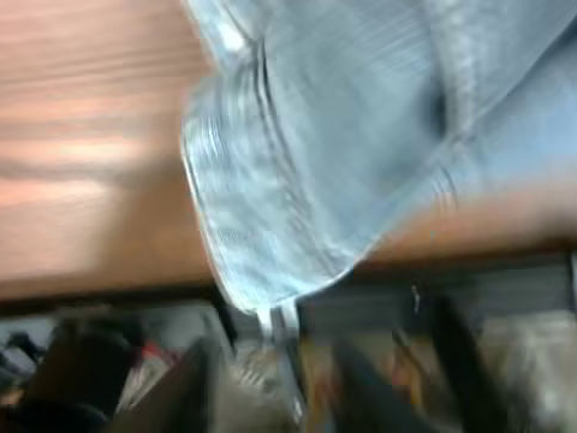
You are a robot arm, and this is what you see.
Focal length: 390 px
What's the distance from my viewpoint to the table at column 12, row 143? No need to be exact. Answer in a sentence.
Along the camera's viewing axis, the table at column 12, row 143 is 22 centimetres out.
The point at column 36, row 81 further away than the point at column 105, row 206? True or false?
False
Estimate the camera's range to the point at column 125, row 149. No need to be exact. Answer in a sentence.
The distance from the camera to the point at column 125, row 149 is 22 centimetres.
